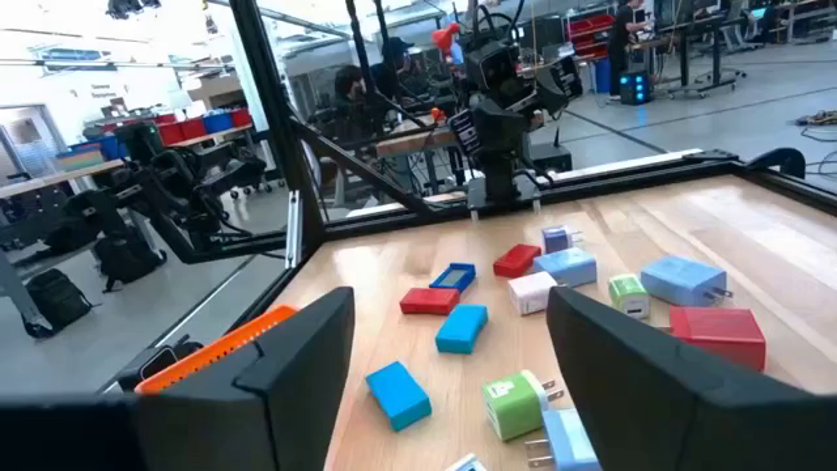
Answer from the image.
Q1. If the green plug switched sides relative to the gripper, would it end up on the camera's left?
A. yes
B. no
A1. A

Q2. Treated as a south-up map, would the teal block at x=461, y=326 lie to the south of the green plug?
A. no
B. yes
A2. B

